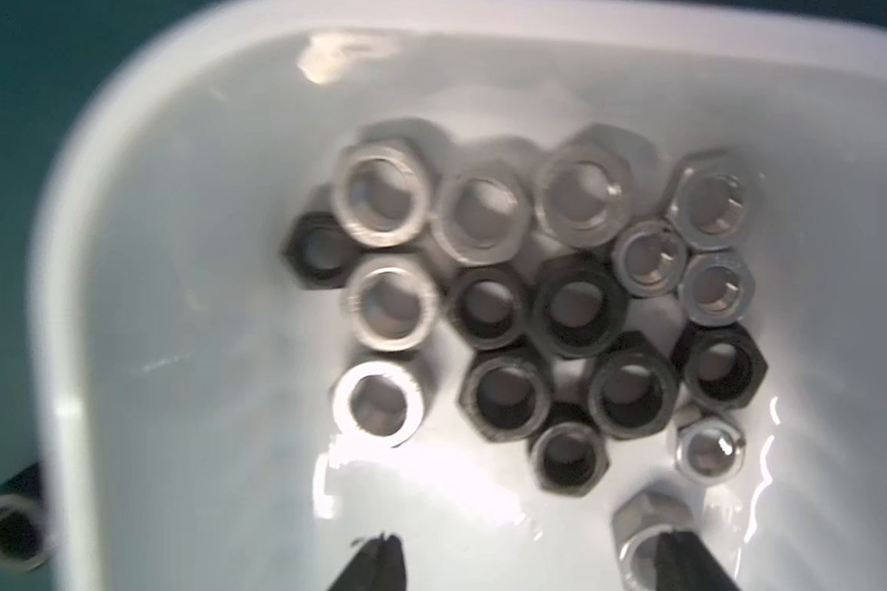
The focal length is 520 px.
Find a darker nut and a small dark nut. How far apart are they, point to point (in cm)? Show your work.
Darker nut: at (716, 355), depth ≈ 14.1 cm
Small dark nut: at (577, 317), depth ≈ 13.9 cm
Offset in the image plane ≈ 3.9 cm
Depth offset = 14.1 - 13.9 = 0.2 cm
Total distance = √(offset in the image plane² + depth offset²) = √(3.9² + 0.2²) = 3.9 cm
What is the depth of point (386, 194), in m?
0.13
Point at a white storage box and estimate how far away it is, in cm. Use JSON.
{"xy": [882, 530], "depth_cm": 13.1}
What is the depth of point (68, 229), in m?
0.08
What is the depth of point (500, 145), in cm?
13.3
